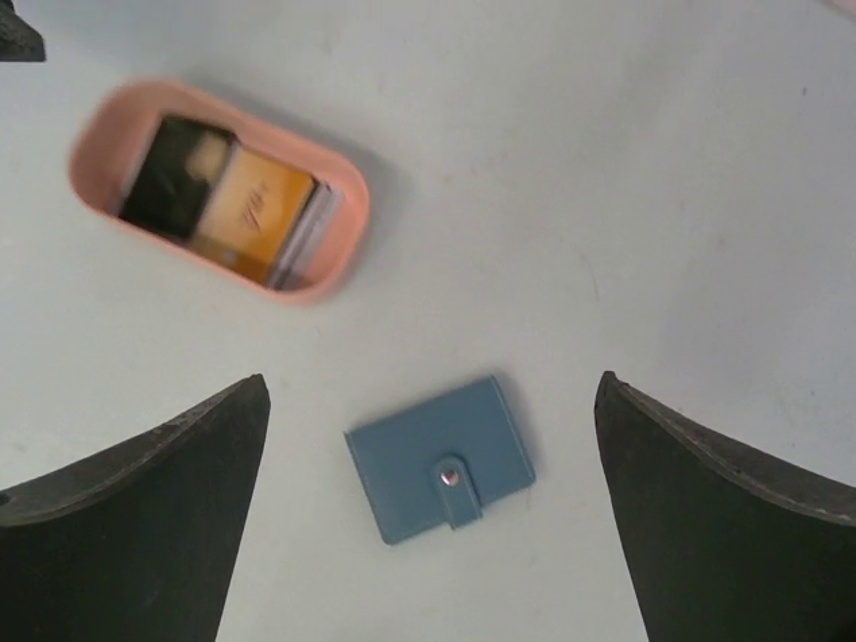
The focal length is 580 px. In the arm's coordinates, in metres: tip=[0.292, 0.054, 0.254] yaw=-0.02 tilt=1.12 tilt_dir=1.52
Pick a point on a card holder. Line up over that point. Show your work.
Card holder: pixel (441, 459)
Where the gripper would land: (409, 429)
Offset right in the picture ≈ 0.020 m
Offset up in the picture ≈ -0.019 m
Picture right, in the arm's axes = (cos(yaw), sin(yaw)) = (cos(-0.02), sin(-0.02)) = (1.000, -0.020)
Picture up, in the arm's axes = (-sin(yaw), cos(yaw)) = (0.020, 1.000)
Move = offset right × picture right + offset up × picture up = 0.020 × (1.000, -0.020) + (-0.019) × (0.020, 1.000) = (0.020, -0.019) m
New position = tip + move = (0.292, 0.054) + (0.020, -0.019) = (0.312, 0.035) m
Distance to move = √(0.020² + (-0.019)²) = 0.028 m
Lined up to begin with (within 0.02 m)? 0.028 ≥ 0.02, so no
